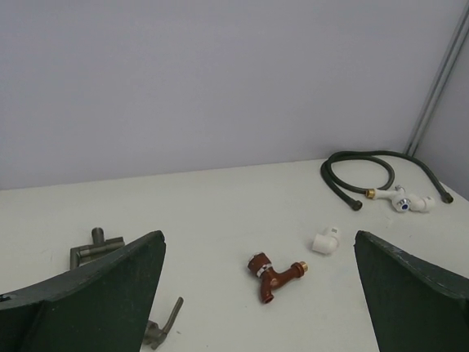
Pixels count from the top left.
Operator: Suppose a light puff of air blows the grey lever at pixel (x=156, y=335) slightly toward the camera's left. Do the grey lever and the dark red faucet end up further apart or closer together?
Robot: further apart
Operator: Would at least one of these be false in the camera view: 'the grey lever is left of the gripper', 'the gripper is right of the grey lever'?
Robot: no
